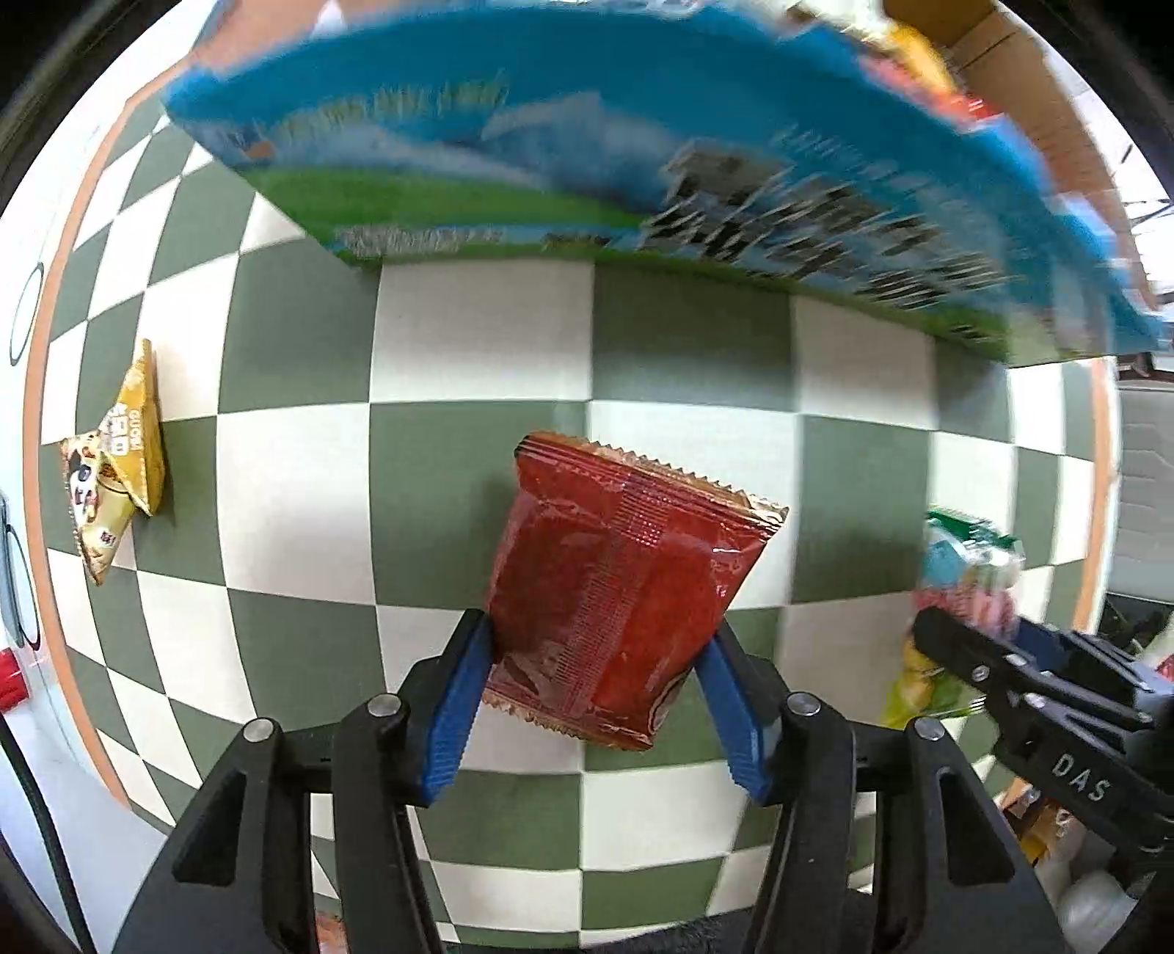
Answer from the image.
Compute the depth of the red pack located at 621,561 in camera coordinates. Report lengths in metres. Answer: About 0.100 metres
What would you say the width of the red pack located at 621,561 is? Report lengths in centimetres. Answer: About 5.5 centimetres
